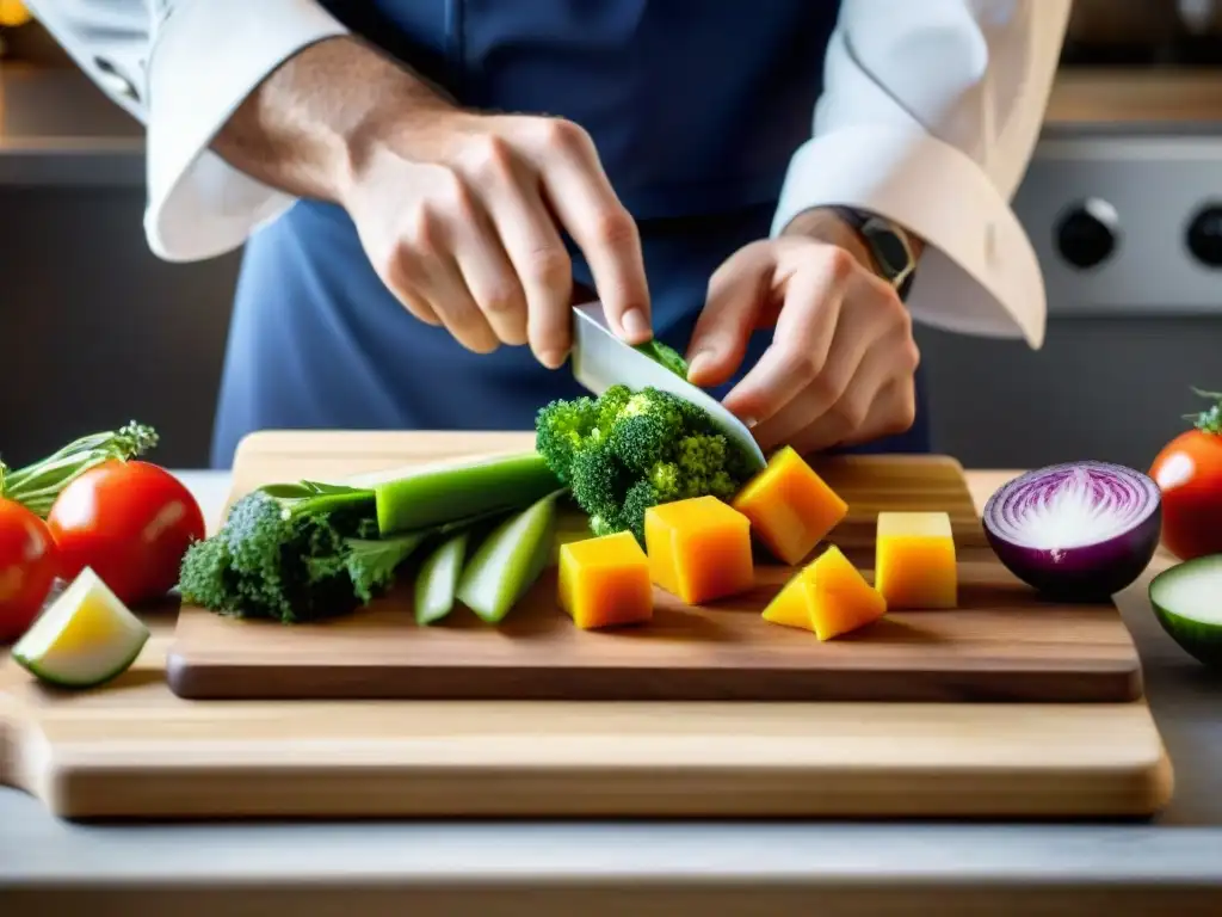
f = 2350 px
* **d(the green vegetable slice at (460, 491), the chef's knife at (643, 371)):** 114mm
* **estimated depth of the red onion half at (1075, 528):** 1049mm
* **distance camera to the chef's knife:** 1142mm
* **the red tomato at (125, 527) distance to camera:** 1050mm
* **viewer distance to the point at (187, 59):** 1227mm
* **camera depth of the green vegetable slice at (460, 491):** 1094mm
* **the point at (994, 56) depth (from camera):** 1275mm
